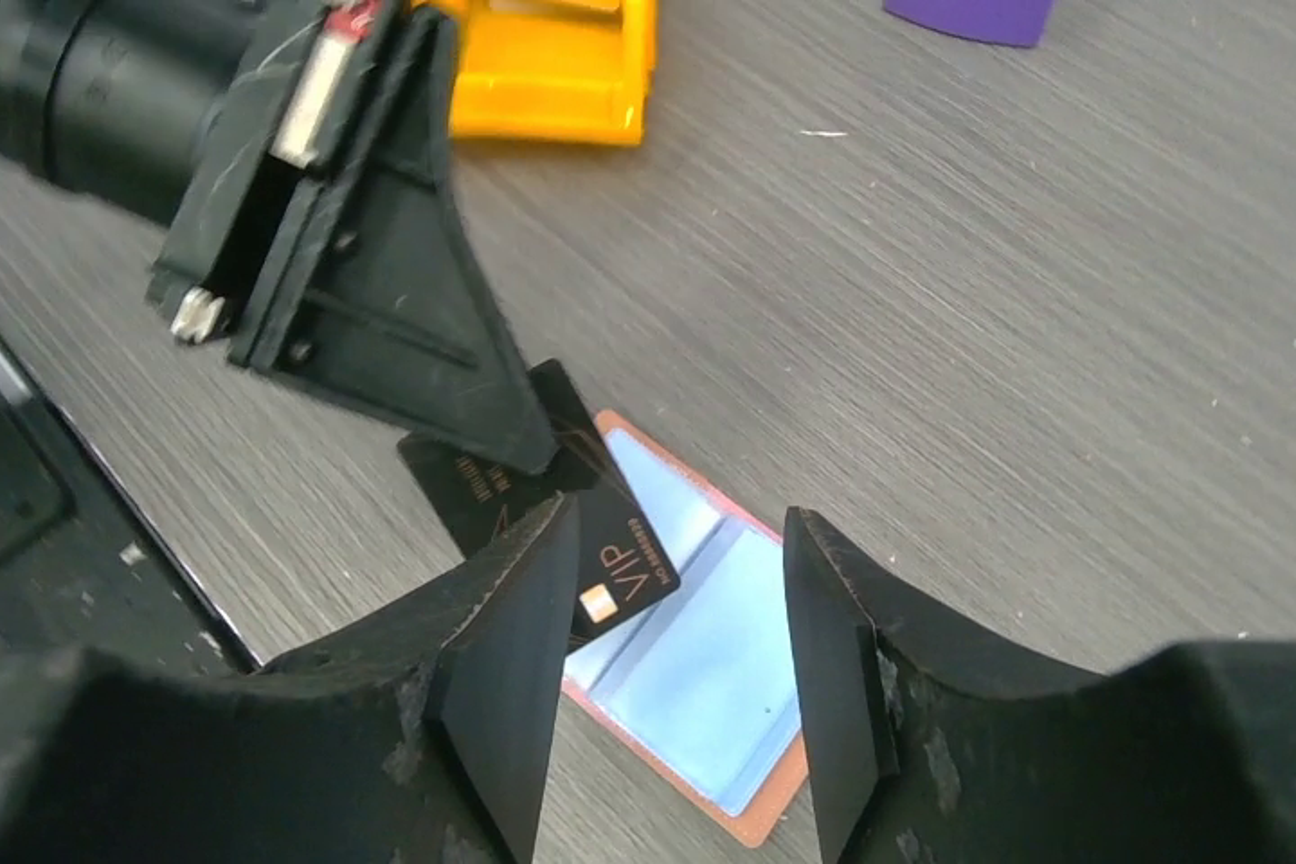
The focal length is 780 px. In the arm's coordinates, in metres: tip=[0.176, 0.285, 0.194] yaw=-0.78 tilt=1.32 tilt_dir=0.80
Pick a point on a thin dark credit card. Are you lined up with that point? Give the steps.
Thin dark credit card: at (479, 494)
Where the gripper would land if it went straight down: (696, 663)
Offset right in the image ≈ -0.063 m
Offset up in the image ≈ 0.035 m
Image right, in the arm's axes = (cos(yaw), sin(yaw)) = (cos(-0.78), sin(-0.78)) = (0.711, -0.703)
Image up, in the arm's axes = (-sin(yaw), cos(yaw)) = (0.703, 0.711)
Move = offset right × image right + offset up × image up = -0.063 × (0.711, -0.703) + 0.035 × (0.703, 0.711) = (-0.020, 0.069) m
Goal = tip + move = (0.176, 0.285) + (-0.020, 0.069) = (0.156, 0.354) m
Distance to move = √((-0.020)² + 0.069²) = 0.072 m
Lined up (within 0.02 m)? 0.072 ≥ 0.02, so no
